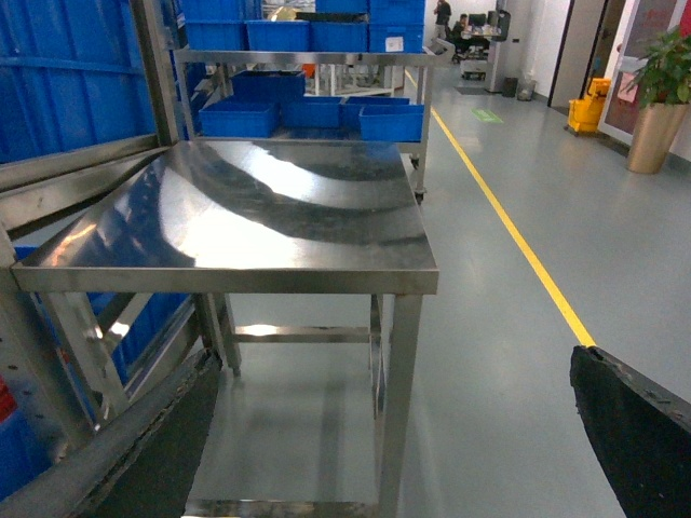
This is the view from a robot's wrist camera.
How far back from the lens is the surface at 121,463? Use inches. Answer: 2.6 in
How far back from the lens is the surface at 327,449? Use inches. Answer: 48.1 in
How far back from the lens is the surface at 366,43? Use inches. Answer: 98.9 in
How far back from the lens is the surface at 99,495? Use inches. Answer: 2.4 in
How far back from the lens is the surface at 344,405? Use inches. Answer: 53.7 in
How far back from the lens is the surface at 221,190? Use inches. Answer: 31.3 in
